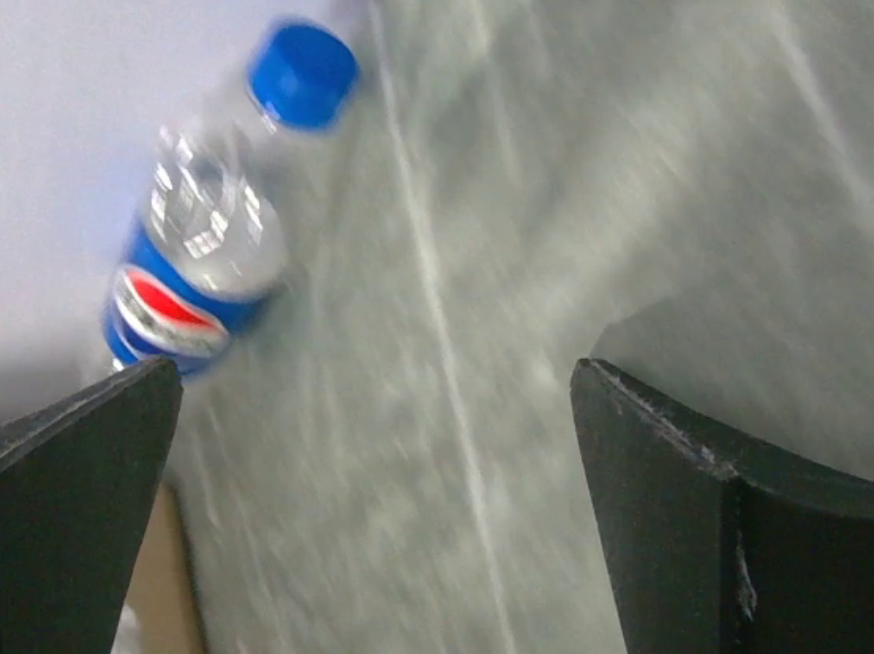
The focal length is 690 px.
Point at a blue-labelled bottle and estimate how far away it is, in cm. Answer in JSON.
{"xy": [196, 278], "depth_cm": 24.3}
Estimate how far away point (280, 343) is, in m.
0.291
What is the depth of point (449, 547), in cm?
19.9
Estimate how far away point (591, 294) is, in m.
0.152
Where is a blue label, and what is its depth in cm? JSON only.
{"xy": [169, 321], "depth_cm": 26.2}
